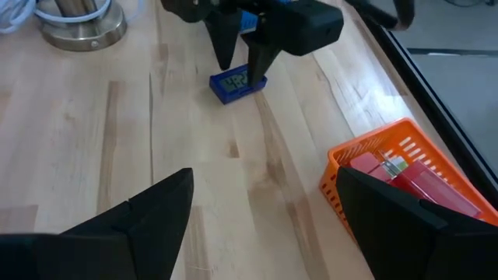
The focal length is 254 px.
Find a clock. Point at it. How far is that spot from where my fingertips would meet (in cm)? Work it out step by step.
Where the fingertips would meet: at (274, 182), depth ≈ 10.9 cm
Clock: at (237, 80), depth ≈ 30.3 cm
Ahead = object depth - fingertip depth = 30.3 - 10.9 = 19.4 cm
Right of the fingertips ≈ -2.4 cm
Down from the fingertips ≈ -8.8 cm
Distance = sqrt(ahead^2 + right^2 + down^2) = sqrt(19.4^2 + (-2.4)^2 + (-8.8)^2) = 21.4 cm
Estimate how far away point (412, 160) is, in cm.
25.6
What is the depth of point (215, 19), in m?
0.267
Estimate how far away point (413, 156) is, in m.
0.256
